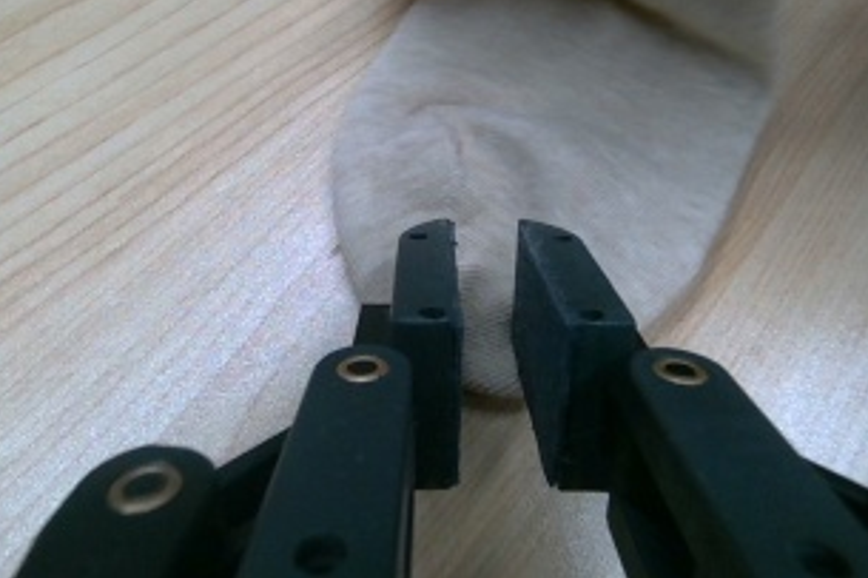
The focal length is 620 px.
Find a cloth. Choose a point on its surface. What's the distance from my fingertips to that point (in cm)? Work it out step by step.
Where the fingertips would meet: pixel (476, 280), depth ≈ 11.4 cm
Cloth: pixel (564, 98), depth ≈ 13.1 cm
Ahead = object depth - fingertip depth = 13.1 - 11.4 = 1.7 cm
Right of the fingertips ≈ 2.0 cm
Down from the fingertips ≈ -3.7 cm
Total distance = sqrt(ahead^2 + right^2 + down^2) = sqrt(1.7^2 + 2.0^2 + (-3.7)^2) = 4.5 cm
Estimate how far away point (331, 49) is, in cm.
14.8
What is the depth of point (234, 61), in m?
0.146
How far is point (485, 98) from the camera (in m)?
0.130
